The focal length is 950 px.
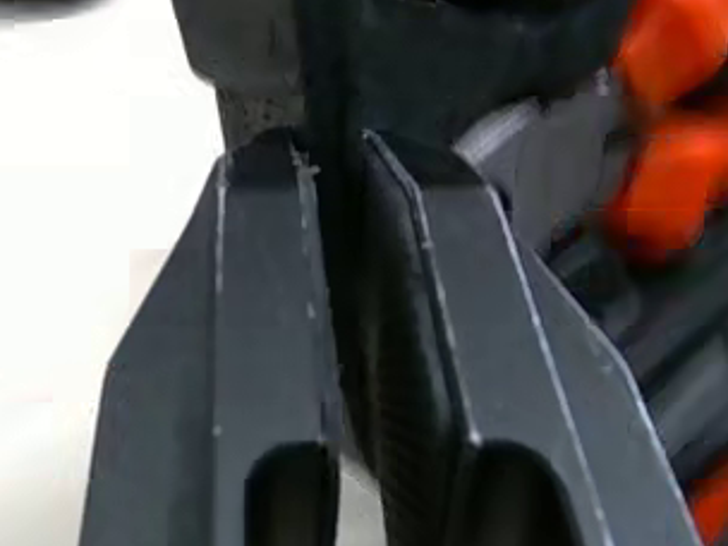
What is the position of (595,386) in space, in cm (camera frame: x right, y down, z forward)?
(1.5, 0.8, 6.5)

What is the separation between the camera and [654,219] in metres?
0.139

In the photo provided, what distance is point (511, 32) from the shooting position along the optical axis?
108mm

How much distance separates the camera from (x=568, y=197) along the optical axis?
0.131 meters

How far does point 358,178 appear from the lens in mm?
90

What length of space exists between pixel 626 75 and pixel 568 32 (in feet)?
0.066

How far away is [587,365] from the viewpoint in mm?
66

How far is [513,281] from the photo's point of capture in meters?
0.070

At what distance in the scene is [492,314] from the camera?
0.067m

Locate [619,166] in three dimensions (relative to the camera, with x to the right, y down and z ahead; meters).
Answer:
(0.037, -0.016, 0.138)

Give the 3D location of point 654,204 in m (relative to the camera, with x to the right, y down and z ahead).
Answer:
(0.041, -0.010, 0.138)

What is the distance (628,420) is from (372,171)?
1.26 inches

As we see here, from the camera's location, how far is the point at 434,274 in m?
0.068

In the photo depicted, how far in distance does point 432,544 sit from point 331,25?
4.6 cm

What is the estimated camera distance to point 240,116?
93 mm
